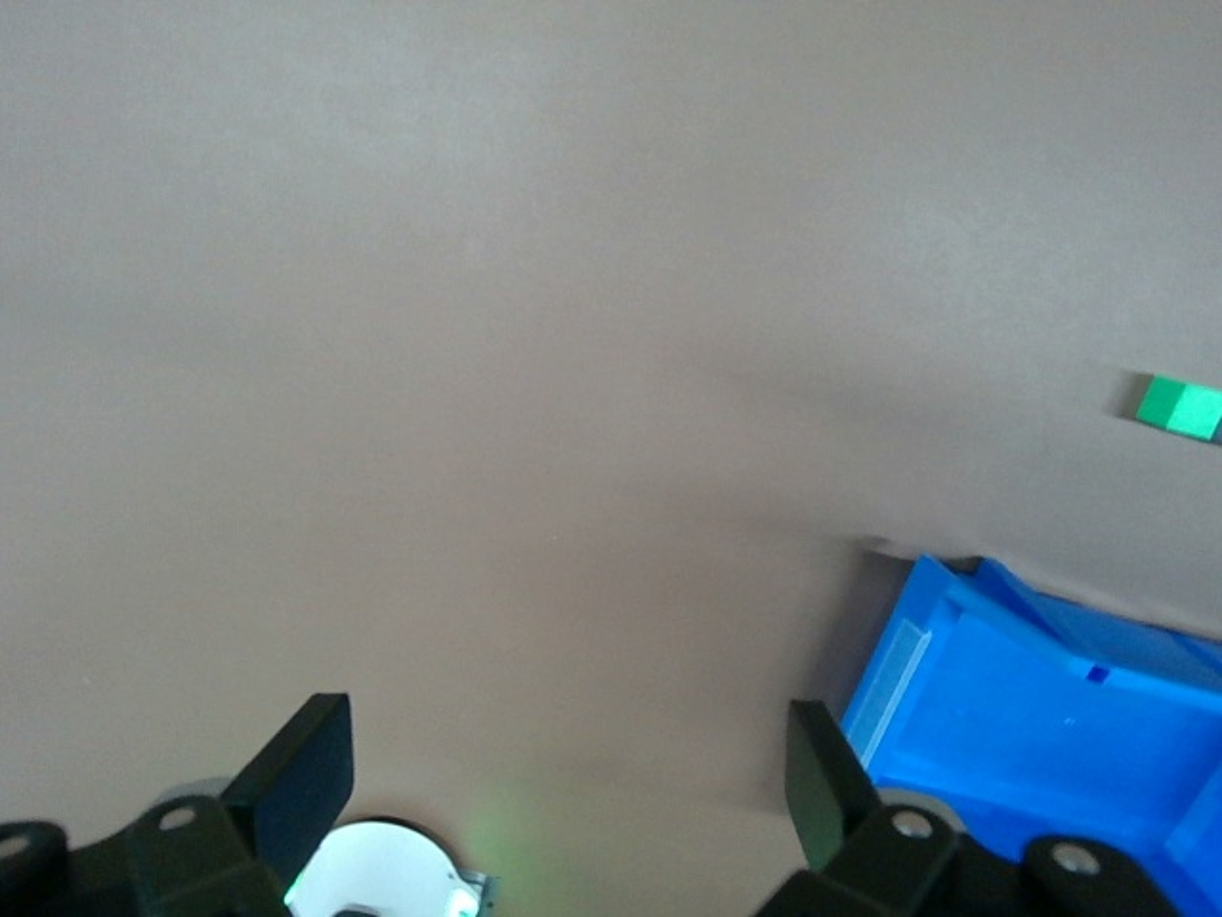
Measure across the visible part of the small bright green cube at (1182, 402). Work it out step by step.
Actual size: about 3.5 cm
Edge pixels: (1175, 433), (1187, 385)
Size in pixels = sqrt((1187 - 1175)^2 + (433 - 385)^2) = 49 px
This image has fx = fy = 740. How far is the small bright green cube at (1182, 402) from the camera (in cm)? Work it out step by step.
Distance from the camera = focal length * actual size / size in pixels = 740 * 3.5 / 49 = 52.9 cm
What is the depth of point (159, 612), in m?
0.608
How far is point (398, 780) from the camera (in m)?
0.654
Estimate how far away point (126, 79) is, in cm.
48.6
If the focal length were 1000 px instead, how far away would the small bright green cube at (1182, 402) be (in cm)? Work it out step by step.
Distance from the camera = focal length * actual size / size in pixels = 1000 * 3.5 / 49 = 71.4 cm
